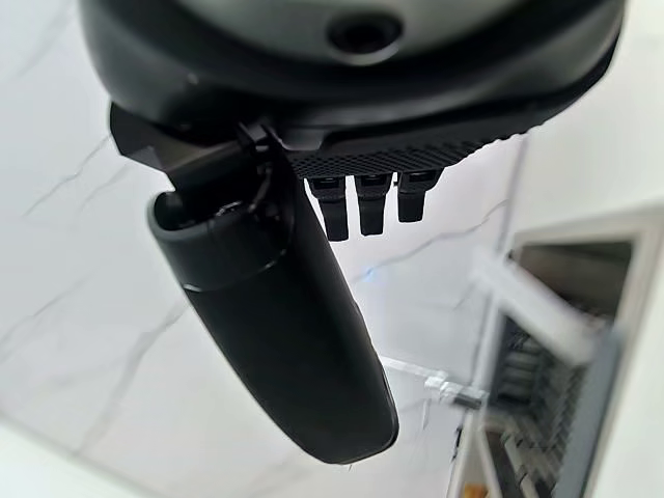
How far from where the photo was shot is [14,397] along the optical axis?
876 millimetres

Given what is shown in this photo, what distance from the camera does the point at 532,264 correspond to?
0.474m

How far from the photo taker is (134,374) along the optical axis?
80.9 centimetres

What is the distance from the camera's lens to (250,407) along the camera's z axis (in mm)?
742

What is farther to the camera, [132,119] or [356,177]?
[356,177]

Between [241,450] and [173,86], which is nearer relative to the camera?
[173,86]

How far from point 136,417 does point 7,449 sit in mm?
350

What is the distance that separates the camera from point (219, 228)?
5.5 centimetres

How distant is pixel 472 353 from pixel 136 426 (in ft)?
2.763

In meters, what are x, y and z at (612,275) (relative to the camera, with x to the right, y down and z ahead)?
(0.241, 0.015, 0.266)

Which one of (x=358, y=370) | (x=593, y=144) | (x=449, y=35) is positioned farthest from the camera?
(x=593, y=144)

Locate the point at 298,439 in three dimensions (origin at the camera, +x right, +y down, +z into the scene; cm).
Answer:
(-0.8, 4.6, 7.9)

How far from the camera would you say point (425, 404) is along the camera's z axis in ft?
2.284

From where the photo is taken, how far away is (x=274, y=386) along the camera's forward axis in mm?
71

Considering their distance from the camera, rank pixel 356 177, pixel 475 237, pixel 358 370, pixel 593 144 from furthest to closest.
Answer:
1. pixel 475 237
2. pixel 593 144
3. pixel 356 177
4. pixel 358 370

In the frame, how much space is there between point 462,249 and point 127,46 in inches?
27.43

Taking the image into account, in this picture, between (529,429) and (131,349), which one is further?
(131,349)

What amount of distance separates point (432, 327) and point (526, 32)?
703mm

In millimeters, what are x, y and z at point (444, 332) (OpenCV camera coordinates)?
(249, 162, 681)

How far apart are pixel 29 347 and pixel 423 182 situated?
119.9 centimetres

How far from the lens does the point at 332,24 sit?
0.041m

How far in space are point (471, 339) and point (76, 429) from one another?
102.3cm

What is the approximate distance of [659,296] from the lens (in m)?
0.188
